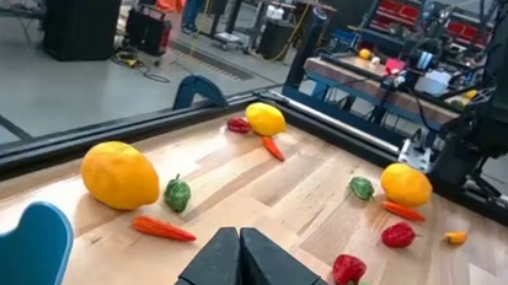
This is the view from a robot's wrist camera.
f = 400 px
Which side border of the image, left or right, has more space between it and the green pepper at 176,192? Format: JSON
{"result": "right"}
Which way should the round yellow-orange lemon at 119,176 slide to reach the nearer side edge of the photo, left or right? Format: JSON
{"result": "left"}
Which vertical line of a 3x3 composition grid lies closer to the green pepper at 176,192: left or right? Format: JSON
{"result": "left"}
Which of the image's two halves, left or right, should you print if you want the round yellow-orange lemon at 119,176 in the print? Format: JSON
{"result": "left"}
